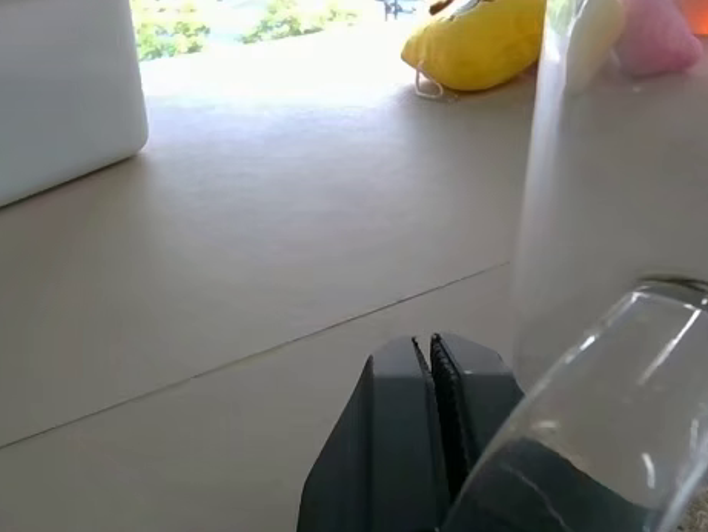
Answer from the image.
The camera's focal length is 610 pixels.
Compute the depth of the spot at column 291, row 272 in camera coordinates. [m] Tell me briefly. Estimated at 0.235 m.
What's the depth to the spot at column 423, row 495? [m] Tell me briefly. Maybe 0.062 m.
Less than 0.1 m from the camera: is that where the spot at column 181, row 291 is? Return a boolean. false
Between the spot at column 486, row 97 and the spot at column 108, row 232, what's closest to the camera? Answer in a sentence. The closer one is the spot at column 108, row 232.
